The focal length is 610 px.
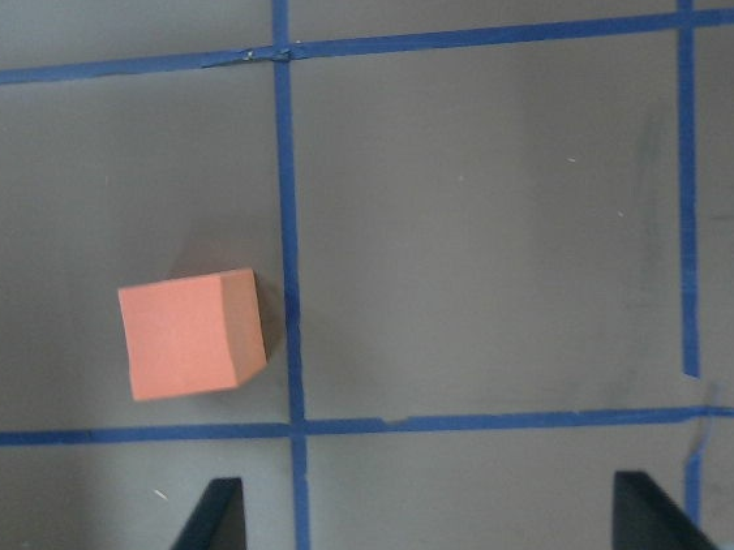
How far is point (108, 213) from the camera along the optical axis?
1.270 feet

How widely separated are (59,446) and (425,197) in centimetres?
28.8

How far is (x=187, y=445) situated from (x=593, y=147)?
31.5 cm

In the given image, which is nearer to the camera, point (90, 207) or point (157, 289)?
point (157, 289)

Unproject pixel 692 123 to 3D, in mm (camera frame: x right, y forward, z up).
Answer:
(192, 352, 90)

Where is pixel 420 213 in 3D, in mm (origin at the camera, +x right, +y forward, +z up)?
(33, 370, 38)

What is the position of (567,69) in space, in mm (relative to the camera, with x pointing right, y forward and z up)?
(119, 356, 122)

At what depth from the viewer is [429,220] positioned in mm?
370

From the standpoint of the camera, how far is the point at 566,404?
371 millimetres

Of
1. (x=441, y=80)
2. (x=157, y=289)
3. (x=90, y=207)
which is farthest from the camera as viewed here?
(x=90, y=207)

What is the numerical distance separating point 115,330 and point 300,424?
13.4 cm

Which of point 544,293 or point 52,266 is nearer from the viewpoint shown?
point 544,293

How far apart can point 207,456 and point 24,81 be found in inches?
10.48

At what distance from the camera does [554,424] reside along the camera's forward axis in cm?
37.2

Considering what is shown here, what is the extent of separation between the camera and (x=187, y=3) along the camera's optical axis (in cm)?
37.4

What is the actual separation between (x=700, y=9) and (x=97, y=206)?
38.5 cm

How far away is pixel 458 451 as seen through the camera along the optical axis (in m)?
0.378

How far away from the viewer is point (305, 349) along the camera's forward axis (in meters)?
0.383

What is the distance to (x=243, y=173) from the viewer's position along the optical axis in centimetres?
37.8

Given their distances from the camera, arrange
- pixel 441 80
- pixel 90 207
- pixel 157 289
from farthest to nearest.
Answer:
pixel 90 207, pixel 441 80, pixel 157 289

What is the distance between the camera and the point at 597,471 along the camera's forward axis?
37.2cm

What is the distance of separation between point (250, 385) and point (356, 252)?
0.356 ft

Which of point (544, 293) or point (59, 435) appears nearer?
point (544, 293)
